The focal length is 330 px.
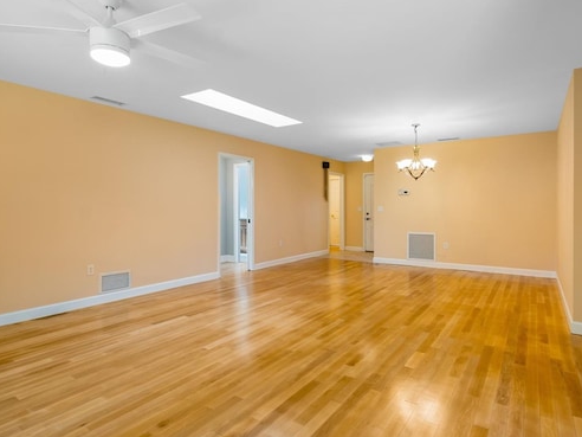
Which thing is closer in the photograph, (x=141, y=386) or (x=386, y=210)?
(x=141, y=386)

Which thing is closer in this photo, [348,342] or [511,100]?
[348,342]

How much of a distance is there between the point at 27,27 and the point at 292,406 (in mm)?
2847

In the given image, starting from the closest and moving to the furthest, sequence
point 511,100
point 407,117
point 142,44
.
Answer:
point 142,44, point 511,100, point 407,117

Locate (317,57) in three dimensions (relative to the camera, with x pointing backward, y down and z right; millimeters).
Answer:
(-2911, -1461, 248)

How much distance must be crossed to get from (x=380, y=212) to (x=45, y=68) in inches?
245

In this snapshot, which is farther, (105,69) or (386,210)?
(386,210)

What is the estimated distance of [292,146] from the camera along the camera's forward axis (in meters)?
7.30

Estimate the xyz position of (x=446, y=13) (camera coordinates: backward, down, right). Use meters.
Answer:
(-2.20, -1.44, 1.10)

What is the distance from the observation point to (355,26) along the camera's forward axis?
239 centimetres

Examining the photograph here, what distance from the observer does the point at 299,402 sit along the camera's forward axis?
219 centimetres

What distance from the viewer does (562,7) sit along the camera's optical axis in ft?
6.86

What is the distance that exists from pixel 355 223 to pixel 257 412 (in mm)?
7810

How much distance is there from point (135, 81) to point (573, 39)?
4.17m

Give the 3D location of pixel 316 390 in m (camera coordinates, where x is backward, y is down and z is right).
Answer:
(-2.33, 1.20, 0.19)

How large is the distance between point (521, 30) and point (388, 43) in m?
1.00

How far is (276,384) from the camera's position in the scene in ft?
7.95

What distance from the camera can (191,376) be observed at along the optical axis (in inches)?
102

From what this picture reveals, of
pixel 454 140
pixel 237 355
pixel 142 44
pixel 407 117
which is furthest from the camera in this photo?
pixel 454 140

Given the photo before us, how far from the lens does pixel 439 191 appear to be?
6.67 metres

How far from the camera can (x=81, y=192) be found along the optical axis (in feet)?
14.3

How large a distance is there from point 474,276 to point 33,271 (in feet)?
21.8

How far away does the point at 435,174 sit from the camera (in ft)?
22.0
